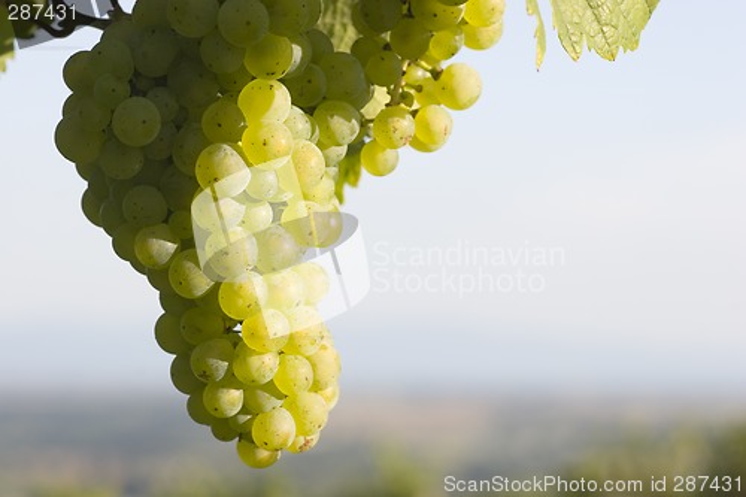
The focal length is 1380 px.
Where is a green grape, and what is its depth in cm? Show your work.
Pixel: (221, 170)
Edge pixels: (200, 152), (243, 188)
Apparent size = sqrt((243 - 200)^2 + (188 - 152)^2) = 56 px
Physical size ≈ 1.5 cm
Distance from the camera = focal length * physical size / apparent size = 1380 * 1.5 / 56 = 37.0 cm
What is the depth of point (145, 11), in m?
0.370
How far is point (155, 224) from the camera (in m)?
0.365
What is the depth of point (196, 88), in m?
0.365
